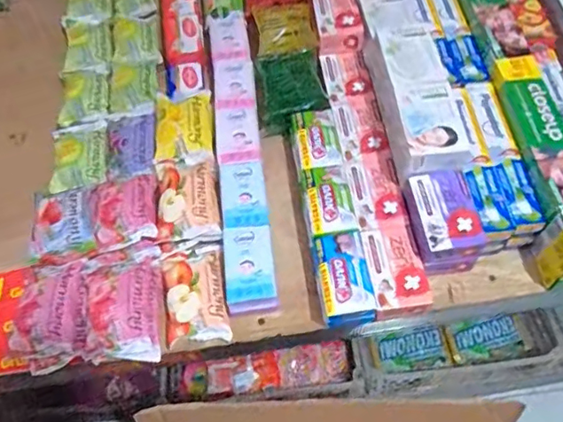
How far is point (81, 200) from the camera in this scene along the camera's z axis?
22.77 inches

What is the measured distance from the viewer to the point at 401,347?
114.2 cm

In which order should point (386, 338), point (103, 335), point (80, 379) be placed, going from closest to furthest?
point (103, 335)
point (80, 379)
point (386, 338)

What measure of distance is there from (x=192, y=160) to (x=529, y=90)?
15.22 inches

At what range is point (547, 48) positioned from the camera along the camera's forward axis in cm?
65.3

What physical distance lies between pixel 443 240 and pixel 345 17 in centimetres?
33.6

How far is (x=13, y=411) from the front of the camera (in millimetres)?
961

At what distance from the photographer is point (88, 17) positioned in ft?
2.579

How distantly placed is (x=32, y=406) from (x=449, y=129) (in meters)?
0.880

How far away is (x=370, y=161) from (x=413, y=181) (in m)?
0.076

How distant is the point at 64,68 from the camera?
2.400 ft

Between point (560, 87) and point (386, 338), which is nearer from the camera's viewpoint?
point (560, 87)

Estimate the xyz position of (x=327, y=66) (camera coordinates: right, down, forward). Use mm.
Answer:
(60, -186, 692)

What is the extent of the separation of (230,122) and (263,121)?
4.0 cm

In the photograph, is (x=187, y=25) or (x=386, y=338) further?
(x=386, y=338)

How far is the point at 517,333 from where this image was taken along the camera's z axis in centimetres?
115.0

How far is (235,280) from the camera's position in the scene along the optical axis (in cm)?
54.3

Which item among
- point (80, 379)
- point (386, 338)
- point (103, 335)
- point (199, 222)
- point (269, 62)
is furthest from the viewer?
point (386, 338)

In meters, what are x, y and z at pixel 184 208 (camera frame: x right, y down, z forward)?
(-0.103, -0.002, 0.573)

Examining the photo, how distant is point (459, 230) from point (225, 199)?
0.807 ft

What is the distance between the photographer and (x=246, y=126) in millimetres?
637

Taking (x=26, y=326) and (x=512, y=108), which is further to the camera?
(x=512, y=108)

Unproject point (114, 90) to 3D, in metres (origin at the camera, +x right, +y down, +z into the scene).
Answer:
(-0.217, -0.157, 0.701)
